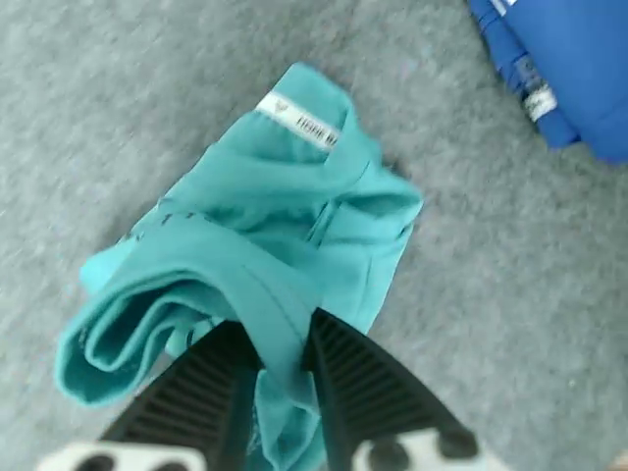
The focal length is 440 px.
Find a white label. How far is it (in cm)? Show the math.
Pixel: (276, 105)
Edges: (263, 99), (334, 142)
Apparent size = √((334 - 263)² + (142 - 99)²) = 83 px
Physical size ≈ 3.9 cm
Distance from the camera = focal length · physical size / apparent size = 440 · 3.9 / 83 = 20.7 cm
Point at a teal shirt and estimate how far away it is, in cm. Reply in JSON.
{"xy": [288, 223], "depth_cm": 18.9}
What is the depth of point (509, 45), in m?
0.192
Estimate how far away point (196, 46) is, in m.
0.225
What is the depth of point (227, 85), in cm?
22.5
